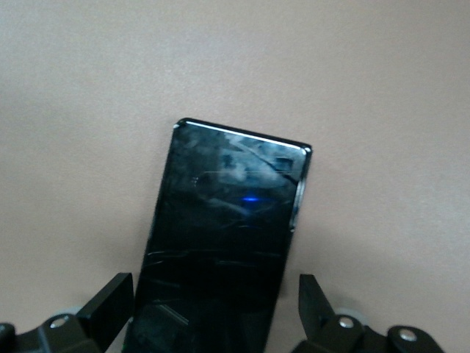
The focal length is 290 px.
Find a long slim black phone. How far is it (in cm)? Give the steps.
Pixel: (233, 182)
Edge pixels: (151, 233), (284, 264)
Size in pixels = sqrt((284 - 151)^2 + (264 - 233)^2) = 137 px
True size: about 7.0 cm
Distance = focal length * true size / size in pixels = 290 * 7.0 / 137 = 14.8 cm
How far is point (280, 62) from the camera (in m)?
0.157
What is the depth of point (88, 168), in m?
0.155
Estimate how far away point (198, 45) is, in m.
0.156
